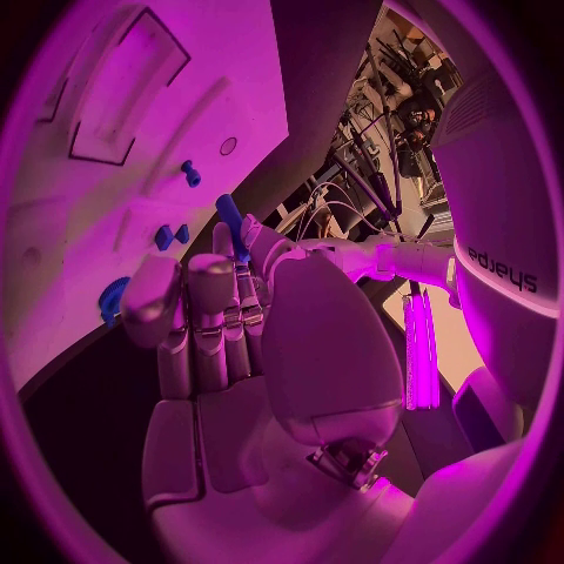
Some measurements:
Q1. How far away from the viewer does point column 192, row 138 sit?
A1. 100 millimeters

Q2. Need to know if point column 163, row 243 is further from the camera than point column 283, row 152.
A2. Nope

Q3. Checking: how far is point column 390, row 313 from my camera right now?
A3. 2045 millimeters

Q4. I'd like the distance from the camera to point column 160, row 163.
A4. 96 millimeters

Q5. What is the distance between the camera and point column 170, row 195?
A5. 135 millimeters

Q6. What distance separates point column 370, row 145 from the camera?
A6. 992 millimeters

